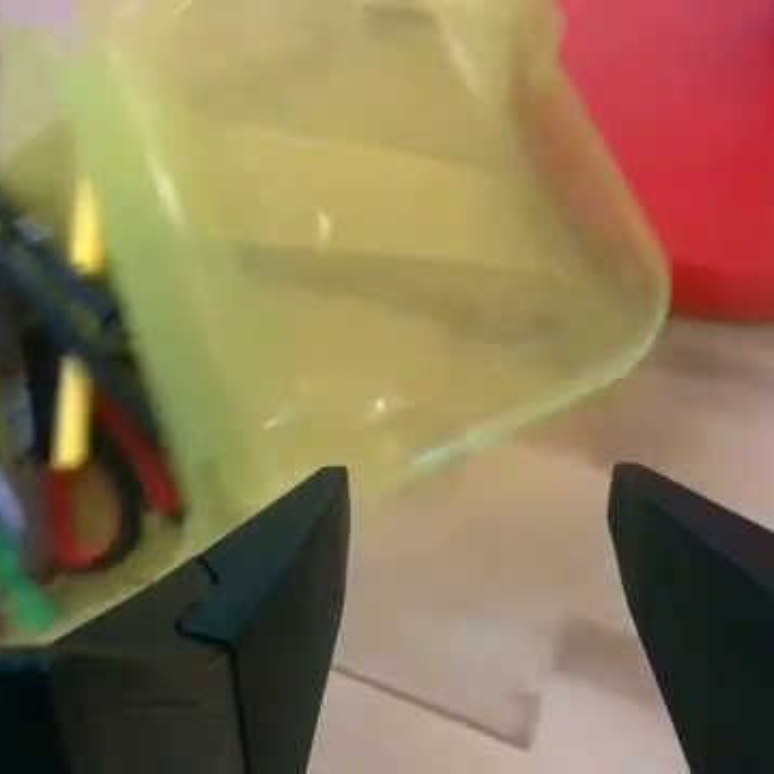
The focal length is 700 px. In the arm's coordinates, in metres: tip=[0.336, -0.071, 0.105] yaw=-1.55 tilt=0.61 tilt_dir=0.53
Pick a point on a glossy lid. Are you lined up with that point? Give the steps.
Glossy lid: pixel (368, 216)
Spot straight below the gripper: (583, 505)
Error right in the image ≈ -0.073 m
Error up in the image ≈ 0.102 m
Image right, in the arm's axes = (cos(yaw), sin(yaw)) = (cos(-1.55), sin(-1.55)) = (0.021, -1.000)
Image up, in the arm's axes = (-sin(yaw), cos(yaw)) = (1.000, 0.021)
Move = error right × image right + error up × image up = -0.073 × (0.021, -1.000) + 0.102 × (1.000, 0.021) = (0.100, 0.075) m
Target = tip + move = (0.336, -0.071) + (0.100, 0.075) = (0.436, 0.004) m
Length of the move = √(0.100² + 0.075²) = 0.125 m
Lined up (within 0.02 m)? 0.125 ≥ 0.02, so no
